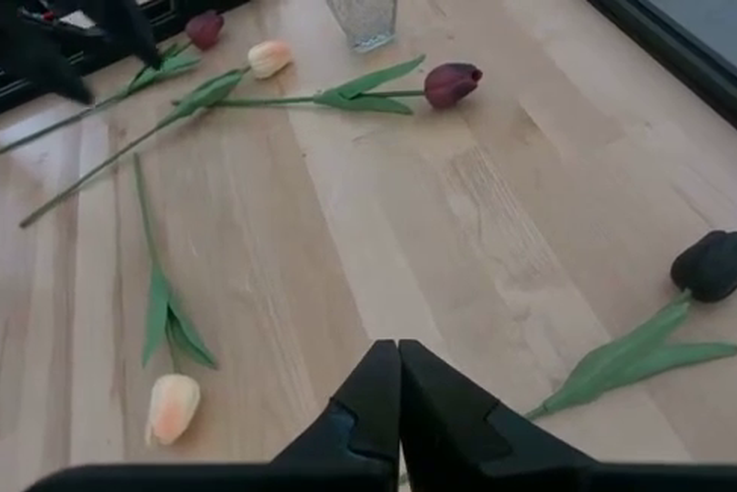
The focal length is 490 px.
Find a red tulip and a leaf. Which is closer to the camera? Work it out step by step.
Red tulip: pixel (451, 80), depth ≈ 40.7 cm
Leaf: pixel (674, 356), depth ≈ 28.0 cm
Depths: 28.0 < 40.7
Answer: leaf
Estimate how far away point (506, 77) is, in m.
0.43
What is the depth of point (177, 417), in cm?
32.1
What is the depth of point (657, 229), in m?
0.32
